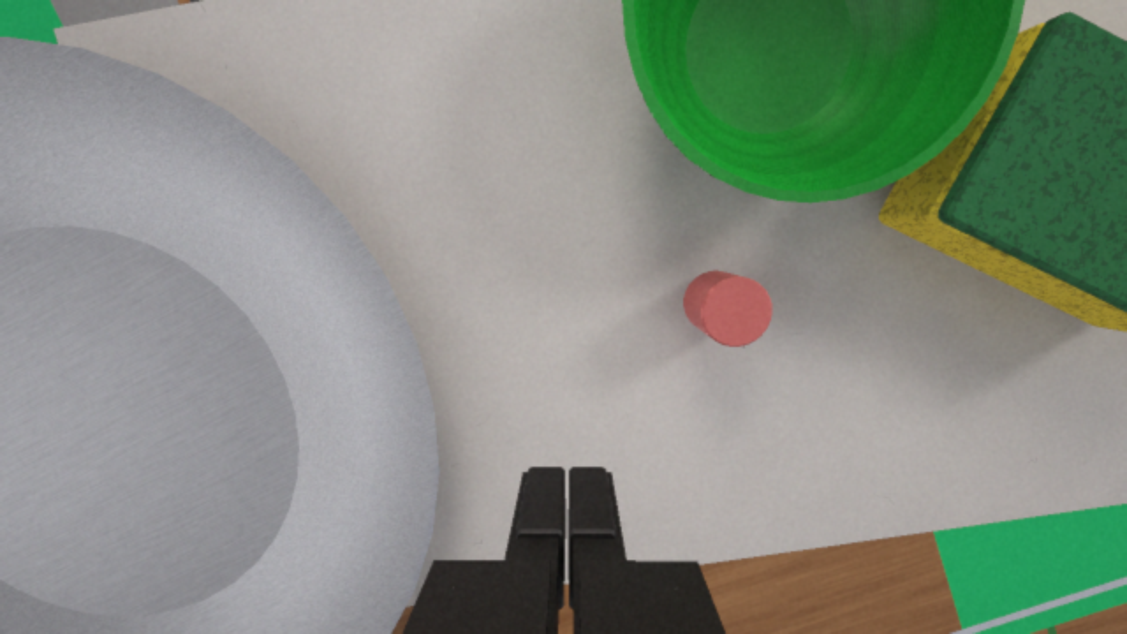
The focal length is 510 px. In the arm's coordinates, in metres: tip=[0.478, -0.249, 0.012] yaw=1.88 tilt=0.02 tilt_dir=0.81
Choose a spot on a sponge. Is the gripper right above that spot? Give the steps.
Sponge: at (1038, 176)
Going straight down, the gripper lands at: (567, 397)
Offset right in the picture ≈ 0.132 m
Offset up in the picture ≈ 0.075 m
Picture right, in the arm's axes = (cos(yaw), sin(yaw)) = (cos(1.88), sin(1.88)) = (-0.304, 0.953)
Picture up, in the arm's axes = (-sin(yaw), cos(yaw)) = (-0.953, -0.304)
Move = offset right * picture right + offset up * picture up = 0.132 * (-0.304, 0.953) + 0.075 * (-0.953, -0.304) = (-0.112, 0.103) m
Target = tip + move = (0.478, -0.249) + (-0.112, 0.103) = (0.366, -0.146) m
Distance to move = sqrt((-0.112)^2 + 0.103^2) = 0.152 m
Lined up (within 0.02 m)? 0.152 >= 0.02, so no
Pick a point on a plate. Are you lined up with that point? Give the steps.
Plate: at (192, 374)
Going straight down, the gripper lands at: (567, 397)
Offset right in the picture ≈ -0.138 m
Offset up in the picture ≈ 0.012 m
Picture right, in the arm's axes = (cos(yaw), sin(yaw)) = (cos(1.88), sin(1.88)) = (-0.304, 0.953)
Picture up, in the arm's axes = (-sin(yaw), cos(yaw)) = (-0.953, -0.304)
Move = offset right * picture right + offset up * picture up = -0.138 * (-0.304, 0.953) + 0.012 * (-0.953, -0.304) = (0.031, -0.135) m
Target = tip + move = (0.478, -0.249) + (0.031, -0.135) = (0.509, -0.384) m
Distance to move = sqrt(0.031^2 + (-0.135)^2) = 0.139 m
Lined up (within 0.02 m)? 0.139 >= 0.02, so no
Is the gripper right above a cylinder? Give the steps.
Cylinder: at (728, 307)
Going straight down, the gripper lands at: (567, 397)
Offset right in the picture ≈ 0.050 m
Offset up in the picture ≈ 0.038 m
Picture right, in the arm's axes = (cos(yaw), sin(yaw)) = (cos(1.88), sin(1.88)) = (-0.304, 0.953)
Picture up, in the arm's axes = (-sin(yaw), cos(yaw)) = (-0.953, -0.304)
Move = offset right * picture right + offset up * picture up = 0.050 * (-0.304, 0.953) + 0.038 * (-0.953, -0.304) = (-0.051, 0.036) m
Target = tip + move = (0.478, -0.249) + (-0.051, 0.036) = (0.427, -0.213) m
Distance to move = sqrt((-0.051)^2 + 0.036^2) = 0.062 m
Lined up (within 0.02 m)? 0.062 >= 0.02, so no
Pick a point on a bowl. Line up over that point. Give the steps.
Bowl: at (816, 85)
Going straight down, the gripper lands at: (567, 397)
Offset right in the picture ≈ 0.083 m
Offset up in the picture ≈ 0.108 m
Picture right, in the arm's axes = (cos(yaw), sin(yaw)) = (cos(1.88), sin(1.88)) = (-0.304, 0.953)
Picture up, in the arm's axes = (-sin(yaw), cos(yaw)) = (-0.953, -0.304)
Move = offset right * picture right + offset up * picture up = 0.083 * (-0.304, 0.953) + 0.108 * (-0.953, -0.304) = (-0.128, 0.046) m
Target = tip + move = (0.478, -0.249) + (-0.128, 0.046) = (0.350, -0.203) m
Distance to move = sqrt((-0.128)^2 + 0.046^2) = 0.136 m
Lined up to begin with (within 0.02 m)? 0.136 >= 0.02, so no
